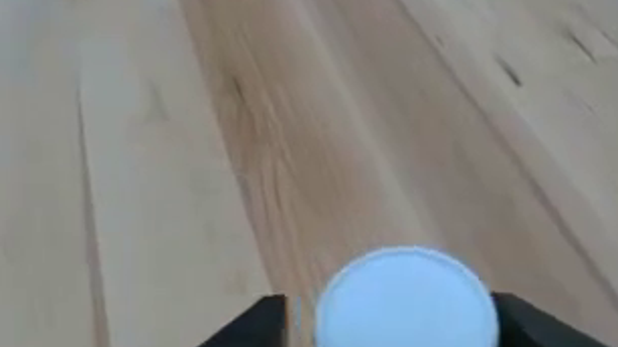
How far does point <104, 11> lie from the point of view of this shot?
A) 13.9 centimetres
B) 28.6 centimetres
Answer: B
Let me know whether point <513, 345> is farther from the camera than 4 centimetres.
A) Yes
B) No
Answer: A
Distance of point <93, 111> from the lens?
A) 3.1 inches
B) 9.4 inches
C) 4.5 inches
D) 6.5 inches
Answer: B
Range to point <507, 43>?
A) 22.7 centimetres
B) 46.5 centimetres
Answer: A
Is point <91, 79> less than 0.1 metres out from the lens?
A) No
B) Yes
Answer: A
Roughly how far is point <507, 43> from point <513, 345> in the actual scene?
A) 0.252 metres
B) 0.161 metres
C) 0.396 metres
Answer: B
